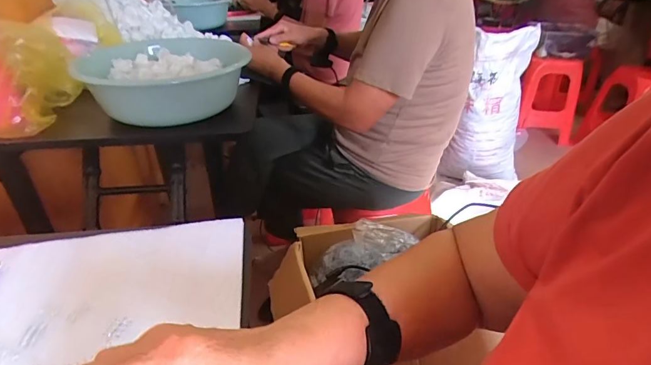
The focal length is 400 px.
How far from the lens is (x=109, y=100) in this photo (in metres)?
0.622

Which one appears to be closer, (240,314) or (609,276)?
(609,276)

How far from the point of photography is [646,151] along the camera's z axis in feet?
0.645

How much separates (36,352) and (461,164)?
1830 millimetres

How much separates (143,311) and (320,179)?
0.710 metres

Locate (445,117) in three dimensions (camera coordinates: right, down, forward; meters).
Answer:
(0.257, -0.139, 0.860)

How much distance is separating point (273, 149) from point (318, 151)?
12.5cm

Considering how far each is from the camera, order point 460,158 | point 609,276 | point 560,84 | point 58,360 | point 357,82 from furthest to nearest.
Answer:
point 560,84
point 460,158
point 357,82
point 58,360
point 609,276

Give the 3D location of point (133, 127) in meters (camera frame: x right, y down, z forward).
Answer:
(-0.316, -0.090, 0.659)

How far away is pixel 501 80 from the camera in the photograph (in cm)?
171.4

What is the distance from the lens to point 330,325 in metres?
0.249

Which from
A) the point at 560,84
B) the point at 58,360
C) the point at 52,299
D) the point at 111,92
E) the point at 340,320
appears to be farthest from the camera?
the point at 560,84

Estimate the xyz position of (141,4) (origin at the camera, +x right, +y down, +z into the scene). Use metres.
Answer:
(-0.463, -0.450, 1.007)

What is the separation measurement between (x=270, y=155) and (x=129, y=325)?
2.507 ft

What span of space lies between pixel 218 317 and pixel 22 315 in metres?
0.162

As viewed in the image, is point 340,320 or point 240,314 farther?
point 240,314

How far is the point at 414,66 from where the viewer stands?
3.347 feet

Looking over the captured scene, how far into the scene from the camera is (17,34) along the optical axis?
601 mm

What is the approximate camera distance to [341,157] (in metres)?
0.970

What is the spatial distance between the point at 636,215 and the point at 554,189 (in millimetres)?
65

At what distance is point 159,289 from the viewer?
349 mm

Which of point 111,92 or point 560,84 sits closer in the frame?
point 111,92

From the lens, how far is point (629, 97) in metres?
2.096
